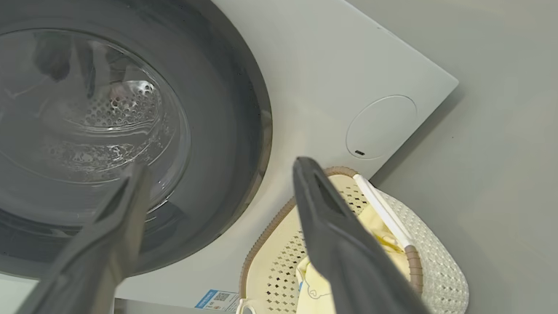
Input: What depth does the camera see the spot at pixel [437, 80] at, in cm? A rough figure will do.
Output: Close to 53 cm.
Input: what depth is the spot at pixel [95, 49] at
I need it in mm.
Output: 374 mm from the camera.
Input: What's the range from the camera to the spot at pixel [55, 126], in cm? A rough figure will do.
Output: 43 cm.
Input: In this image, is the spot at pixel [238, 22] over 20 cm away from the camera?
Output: Yes.
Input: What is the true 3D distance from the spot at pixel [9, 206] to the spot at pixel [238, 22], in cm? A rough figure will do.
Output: Roughly 40 cm.
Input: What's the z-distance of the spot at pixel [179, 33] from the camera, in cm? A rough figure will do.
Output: That's 34 cm.
